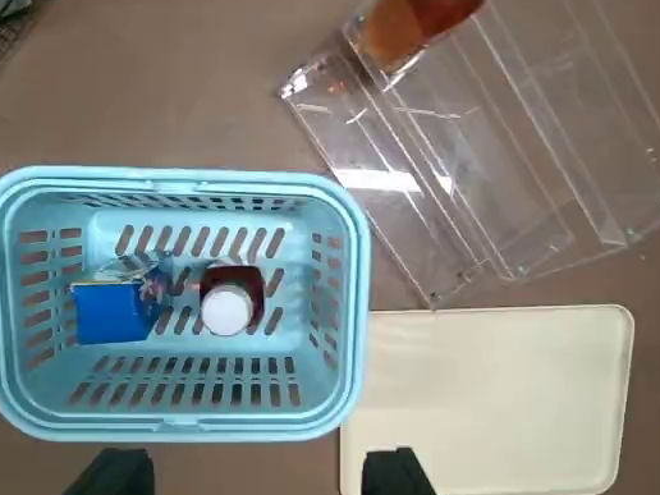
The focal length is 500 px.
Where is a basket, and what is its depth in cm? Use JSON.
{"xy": [279, 381], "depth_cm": 52.1}
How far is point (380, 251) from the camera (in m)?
0.60
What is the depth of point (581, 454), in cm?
66.4
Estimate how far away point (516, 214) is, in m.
0.60
